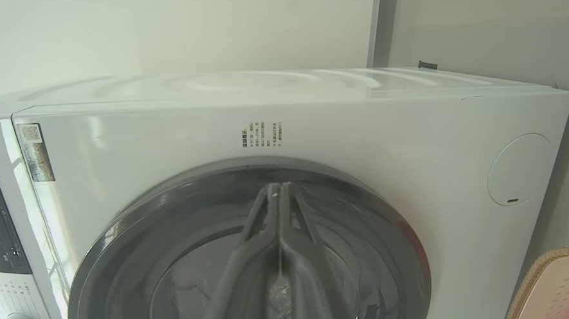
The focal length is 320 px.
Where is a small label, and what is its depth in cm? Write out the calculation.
Pixel: (263, 132)
Endpoints: (241, 134), (283, 134)
Size in the image = 283 - 241 = 42 px
Real size: about 5.0 cm
Depth = focal length * real size / size in the image = 320 * 5.0 / 42 = 38.1 cm
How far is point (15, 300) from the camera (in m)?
0.45
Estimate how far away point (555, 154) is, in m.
0.46
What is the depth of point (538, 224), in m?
0.52
